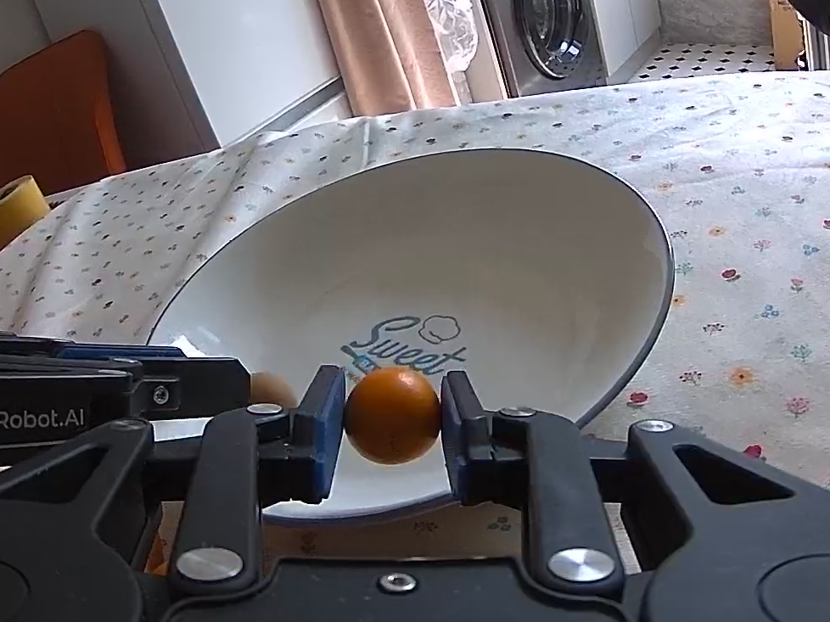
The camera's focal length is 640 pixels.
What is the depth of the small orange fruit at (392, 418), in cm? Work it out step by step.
Real size ≈ 2.1 cm
Endpoints: (392, 367), (392, 465)
Size in the image = 465 - 367 = 98 px
Depth = focal length · real size / size in the image = 640 · 2.1 / 98 = 13.7 cm
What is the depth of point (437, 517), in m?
0.179
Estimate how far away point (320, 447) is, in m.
0.101
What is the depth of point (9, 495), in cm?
6.6
